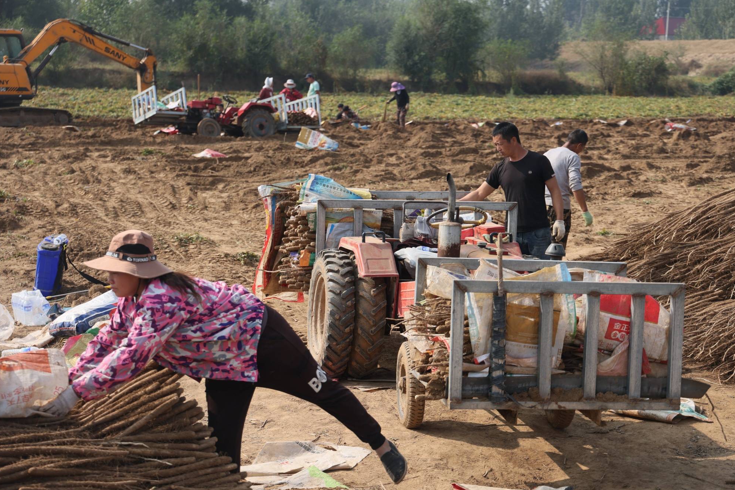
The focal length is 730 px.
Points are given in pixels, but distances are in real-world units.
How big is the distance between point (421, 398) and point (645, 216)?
29.8 feet

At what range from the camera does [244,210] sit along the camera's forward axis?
1204cm

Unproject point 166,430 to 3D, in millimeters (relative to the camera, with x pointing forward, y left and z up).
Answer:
(3065, 847, -780)

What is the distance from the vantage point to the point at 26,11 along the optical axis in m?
47.2

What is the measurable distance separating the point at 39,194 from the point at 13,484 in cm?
1058

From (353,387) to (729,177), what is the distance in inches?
485

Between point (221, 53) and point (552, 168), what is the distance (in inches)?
1573

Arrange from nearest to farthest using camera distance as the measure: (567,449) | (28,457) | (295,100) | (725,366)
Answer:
(28,457) → (567,449) → (725,366) → (295,100)

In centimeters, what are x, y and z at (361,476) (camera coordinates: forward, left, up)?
(419, 4, -133)

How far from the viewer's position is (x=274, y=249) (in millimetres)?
6796

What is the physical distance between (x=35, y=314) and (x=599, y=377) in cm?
538

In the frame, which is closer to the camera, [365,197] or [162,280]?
[162,280]

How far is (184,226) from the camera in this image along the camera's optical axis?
11.0m

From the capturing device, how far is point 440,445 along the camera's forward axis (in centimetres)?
464

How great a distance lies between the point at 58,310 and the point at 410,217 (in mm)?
3556

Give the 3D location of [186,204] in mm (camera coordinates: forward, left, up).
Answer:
(12264, 3056, 690)

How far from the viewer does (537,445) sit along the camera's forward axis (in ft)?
15.4

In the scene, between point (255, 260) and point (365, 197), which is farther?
point (255, 260)

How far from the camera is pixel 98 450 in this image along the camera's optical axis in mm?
2811

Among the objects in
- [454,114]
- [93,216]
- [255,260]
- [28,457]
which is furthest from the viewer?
[454,114]

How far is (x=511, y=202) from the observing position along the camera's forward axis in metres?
6.24

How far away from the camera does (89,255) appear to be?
9.16 m

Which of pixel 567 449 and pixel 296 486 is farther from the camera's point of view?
pixel 567 449
